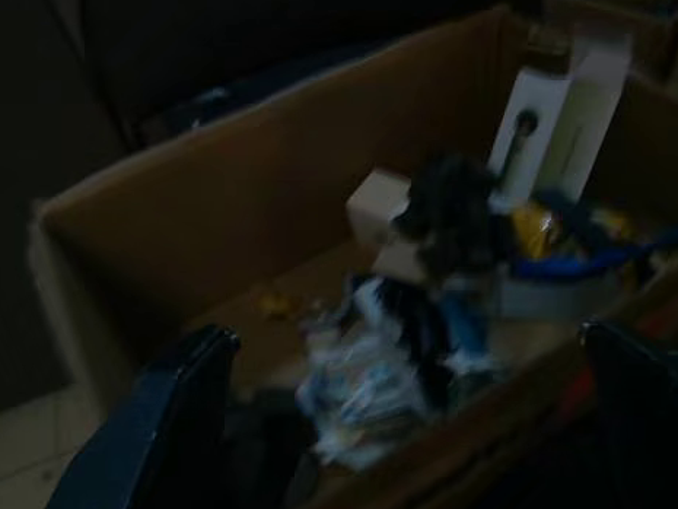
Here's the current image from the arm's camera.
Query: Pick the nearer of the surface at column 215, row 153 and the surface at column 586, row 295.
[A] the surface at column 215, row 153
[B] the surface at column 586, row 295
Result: B
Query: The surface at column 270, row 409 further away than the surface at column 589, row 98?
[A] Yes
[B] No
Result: B
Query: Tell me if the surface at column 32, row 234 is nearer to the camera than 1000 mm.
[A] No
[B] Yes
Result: B
